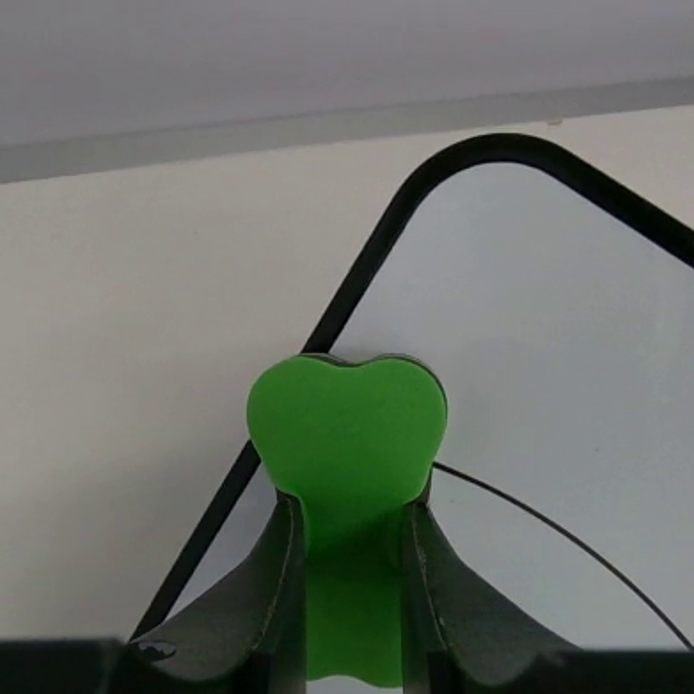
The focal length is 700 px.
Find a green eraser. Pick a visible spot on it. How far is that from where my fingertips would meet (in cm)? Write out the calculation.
Where the fingertips would meet: pixel (360, 517), depth ≈ 14.9 cm
Green eraser: pixel (343, 453), depth ≈ 13.9 cm
Ahead = object depth − fingertip depth = 13.9 − 14.9 = -1.0 cm
Right of the fingertips ≈ -0.3 cm
Down from the fingertips ≈ -1.4 cm
Straight-line distance = √(ahead² + right² + down²) = √((-1.0)² + (-0.3)² + (-1.4)²) = 1.7 cm
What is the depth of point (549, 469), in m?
0.163
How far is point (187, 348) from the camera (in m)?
0.311
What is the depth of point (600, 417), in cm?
15.9
